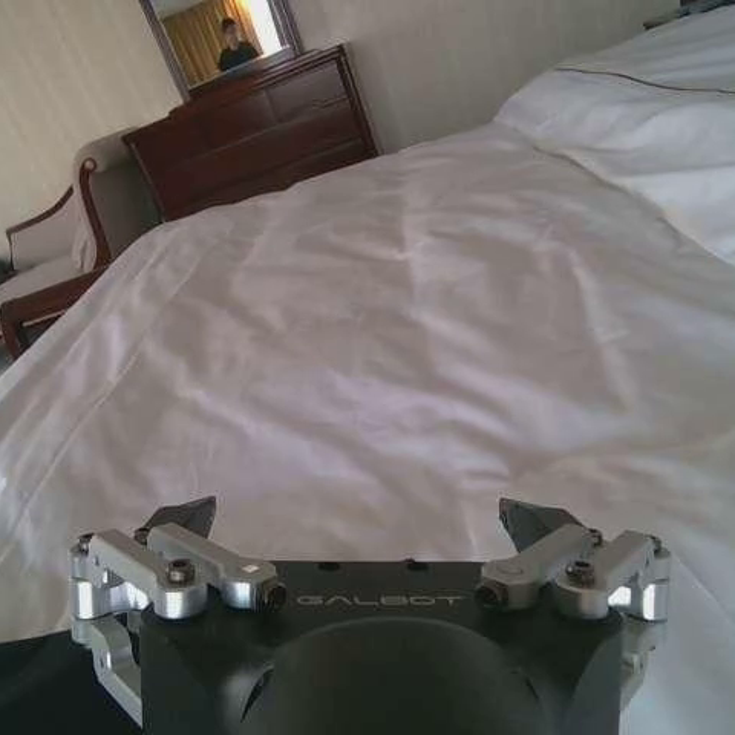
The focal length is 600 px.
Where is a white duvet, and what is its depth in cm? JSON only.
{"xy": [559, 305], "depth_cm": 54.2}
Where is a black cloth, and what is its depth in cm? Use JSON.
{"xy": [233, 57], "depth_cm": 311.9}
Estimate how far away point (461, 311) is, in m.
0.596
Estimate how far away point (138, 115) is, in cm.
332.1
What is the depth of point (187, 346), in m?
0.766
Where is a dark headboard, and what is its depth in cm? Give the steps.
Position in the image: (287, 123)
Edges: (144, 173), (358, 98)
Apparent size = √((358 − 144)² + (173 − 98)²) = 227 px
True size ≈ 113.0 cm
Distance = focal length × true size ÷ apparent size = 600 × 113.0 ÷ 227 = 298.7 cm
